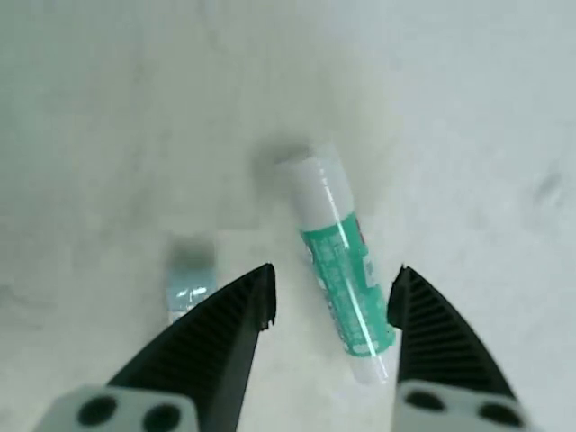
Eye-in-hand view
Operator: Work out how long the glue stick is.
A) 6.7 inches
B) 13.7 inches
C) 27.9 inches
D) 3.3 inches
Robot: D
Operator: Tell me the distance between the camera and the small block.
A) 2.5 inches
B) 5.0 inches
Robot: B
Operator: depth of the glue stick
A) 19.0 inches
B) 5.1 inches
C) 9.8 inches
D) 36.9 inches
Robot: B
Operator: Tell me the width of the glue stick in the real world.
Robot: 0.7 inches.
